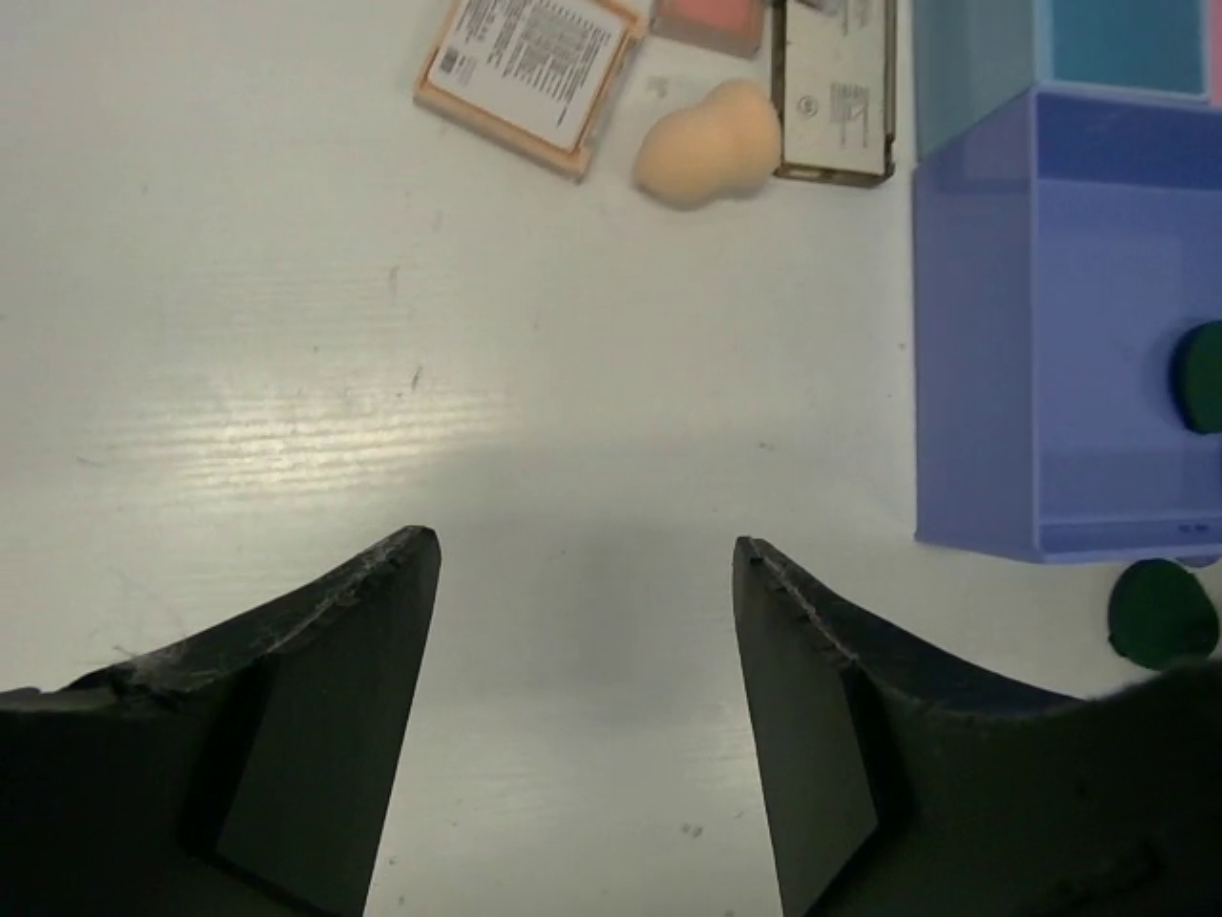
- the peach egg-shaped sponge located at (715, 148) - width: 1.4 in
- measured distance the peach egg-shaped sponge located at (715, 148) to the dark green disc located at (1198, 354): 10.0 in
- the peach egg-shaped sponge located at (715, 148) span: 2.2 in
